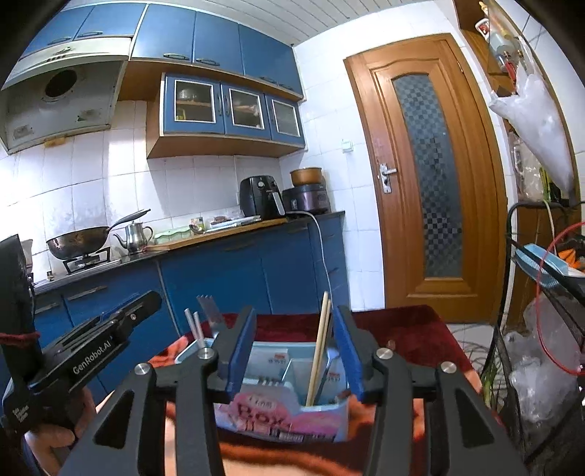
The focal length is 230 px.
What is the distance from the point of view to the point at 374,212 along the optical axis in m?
1.40

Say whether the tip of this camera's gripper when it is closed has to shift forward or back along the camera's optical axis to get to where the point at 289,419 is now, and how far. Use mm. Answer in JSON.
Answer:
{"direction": "forward", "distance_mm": 50}

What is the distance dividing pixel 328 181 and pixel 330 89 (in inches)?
28.59

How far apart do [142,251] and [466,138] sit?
1842 mm

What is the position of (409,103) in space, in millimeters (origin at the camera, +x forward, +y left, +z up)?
(988, -699, 907)

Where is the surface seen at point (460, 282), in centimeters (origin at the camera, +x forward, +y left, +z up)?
(107.5, -101.3, -17.2)

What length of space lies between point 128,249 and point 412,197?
5.209 feet

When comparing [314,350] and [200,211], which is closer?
[314,350]

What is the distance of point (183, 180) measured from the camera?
1.20m

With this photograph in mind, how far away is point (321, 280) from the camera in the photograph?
4.540 ft

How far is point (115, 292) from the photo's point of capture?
0.55 meters

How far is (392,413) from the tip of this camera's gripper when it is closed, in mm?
86

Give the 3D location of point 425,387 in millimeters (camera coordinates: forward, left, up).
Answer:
(61, -49, -49)

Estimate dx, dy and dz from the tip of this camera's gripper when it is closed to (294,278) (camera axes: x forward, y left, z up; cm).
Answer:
(107.0, -0.6, -9.0)

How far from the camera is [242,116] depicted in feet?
3.75

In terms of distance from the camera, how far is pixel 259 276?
1015 millimetres

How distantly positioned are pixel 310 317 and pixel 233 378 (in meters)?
0.44

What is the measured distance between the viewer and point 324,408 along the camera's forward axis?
6.72 inches

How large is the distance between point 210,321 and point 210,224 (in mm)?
964

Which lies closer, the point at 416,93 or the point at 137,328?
the point at 137,328

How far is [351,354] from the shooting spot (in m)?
0.08

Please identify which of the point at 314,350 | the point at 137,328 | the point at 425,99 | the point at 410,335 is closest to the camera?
the point at 314,350

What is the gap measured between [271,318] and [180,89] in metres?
1.19

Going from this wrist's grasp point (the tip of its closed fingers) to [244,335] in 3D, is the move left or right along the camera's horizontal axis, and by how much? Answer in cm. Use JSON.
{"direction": "left", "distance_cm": 2.3}

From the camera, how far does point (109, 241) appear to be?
86.1 cm

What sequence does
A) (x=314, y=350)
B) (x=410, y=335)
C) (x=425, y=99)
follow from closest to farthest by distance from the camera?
(x=314, y=350), (x=410, y=335), (x=425, y=99)

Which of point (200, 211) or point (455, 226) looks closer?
point (455, 226)
